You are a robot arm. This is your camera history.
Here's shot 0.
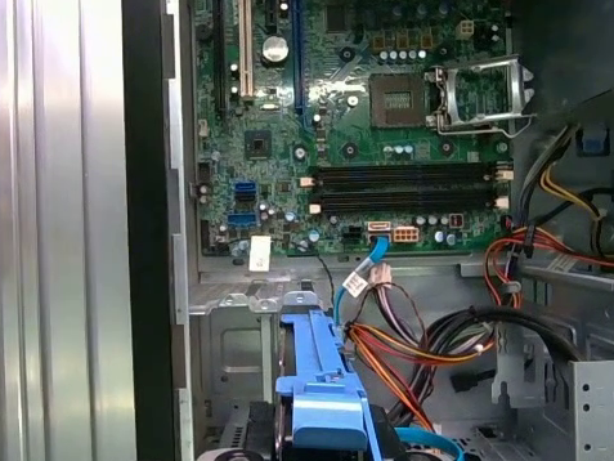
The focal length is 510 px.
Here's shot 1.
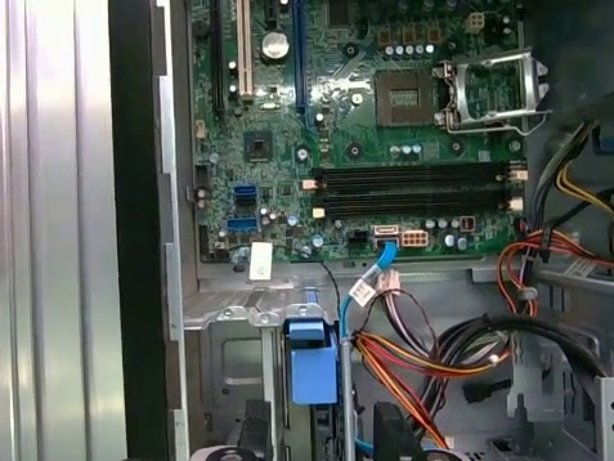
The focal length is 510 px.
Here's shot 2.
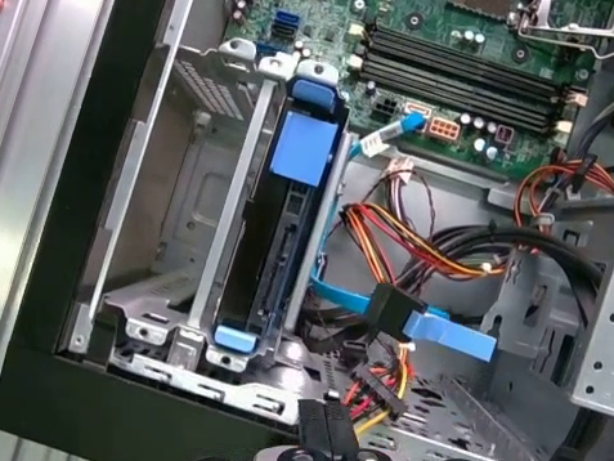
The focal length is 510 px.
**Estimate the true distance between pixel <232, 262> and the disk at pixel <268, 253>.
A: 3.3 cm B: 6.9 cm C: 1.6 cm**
C: 1.6 cm

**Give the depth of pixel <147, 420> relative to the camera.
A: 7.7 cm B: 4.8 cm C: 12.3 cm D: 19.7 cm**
D: 19.7 cm

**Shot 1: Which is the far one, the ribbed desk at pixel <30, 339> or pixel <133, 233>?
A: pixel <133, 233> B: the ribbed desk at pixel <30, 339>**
B: the ribbed desk at pixel <30, 339>

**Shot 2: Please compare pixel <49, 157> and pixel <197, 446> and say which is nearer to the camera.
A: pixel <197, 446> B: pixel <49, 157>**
A: pixel <197, 446>

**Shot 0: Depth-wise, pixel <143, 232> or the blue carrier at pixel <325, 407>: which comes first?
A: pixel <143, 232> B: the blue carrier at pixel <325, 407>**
B: the blue carrier at pixel <325, 407>

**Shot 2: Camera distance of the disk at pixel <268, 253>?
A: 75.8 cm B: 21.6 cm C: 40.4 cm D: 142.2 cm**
B: 21.6 cm

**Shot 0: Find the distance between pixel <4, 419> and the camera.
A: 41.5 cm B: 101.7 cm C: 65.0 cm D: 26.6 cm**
A: 41.5 cm

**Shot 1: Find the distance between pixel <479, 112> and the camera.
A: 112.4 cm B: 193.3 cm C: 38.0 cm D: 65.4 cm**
C: 38.0 cm

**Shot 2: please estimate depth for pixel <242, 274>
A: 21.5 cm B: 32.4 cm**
A: 21.5 cm

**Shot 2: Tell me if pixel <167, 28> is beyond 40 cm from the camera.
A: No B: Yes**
A: No

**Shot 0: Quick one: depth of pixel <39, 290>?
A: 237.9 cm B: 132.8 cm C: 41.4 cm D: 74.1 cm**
C: 41.4 cm

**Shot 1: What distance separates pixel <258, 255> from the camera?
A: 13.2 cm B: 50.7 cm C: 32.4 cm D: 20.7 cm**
C: 32.4 cm

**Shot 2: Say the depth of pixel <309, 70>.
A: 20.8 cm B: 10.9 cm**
A: 20.8 cm

